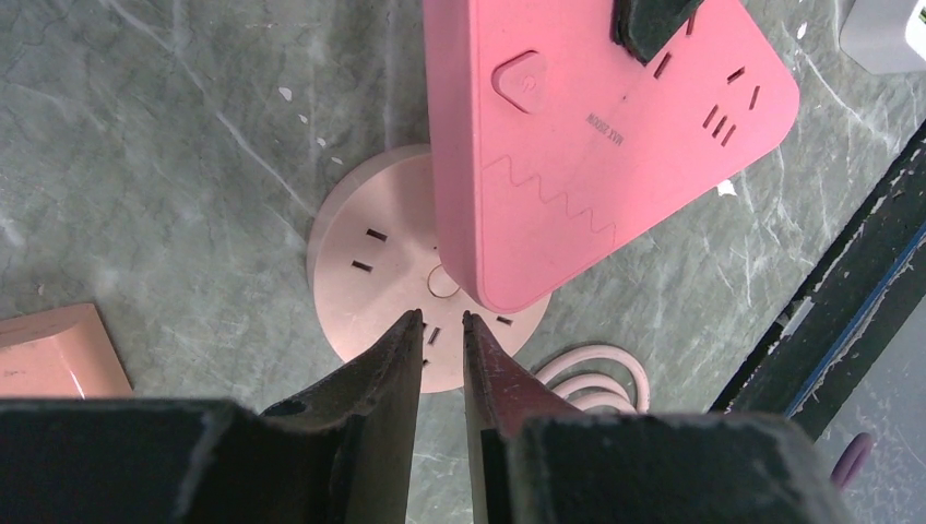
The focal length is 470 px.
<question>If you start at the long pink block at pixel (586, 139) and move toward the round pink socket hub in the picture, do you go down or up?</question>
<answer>Down</answer>
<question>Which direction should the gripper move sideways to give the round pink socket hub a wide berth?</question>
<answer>Right</answer>
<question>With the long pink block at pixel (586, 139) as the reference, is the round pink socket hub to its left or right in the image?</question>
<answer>Left</answer>
